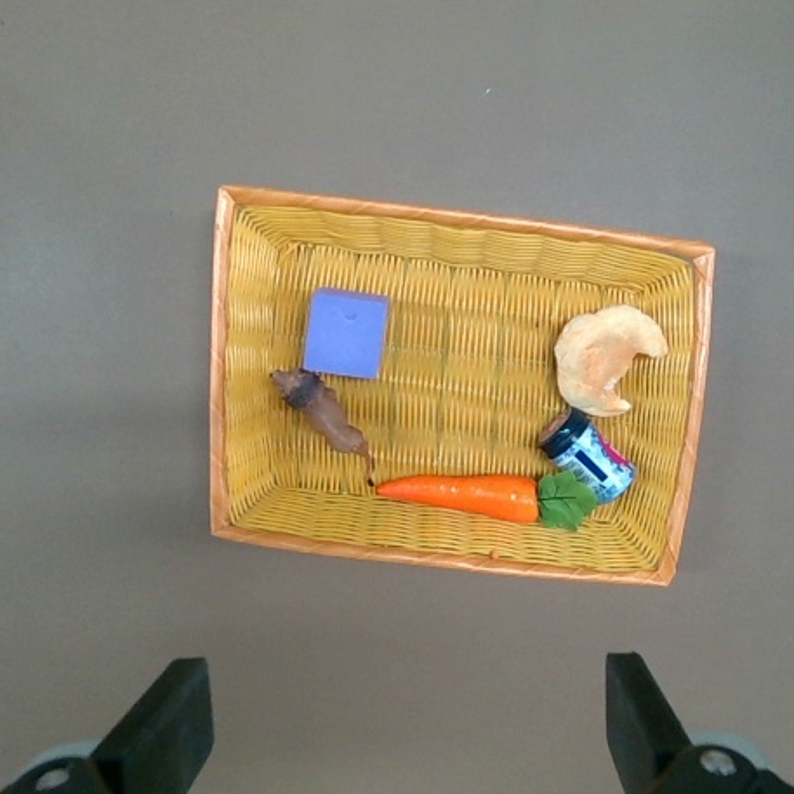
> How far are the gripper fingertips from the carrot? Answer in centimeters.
42.2
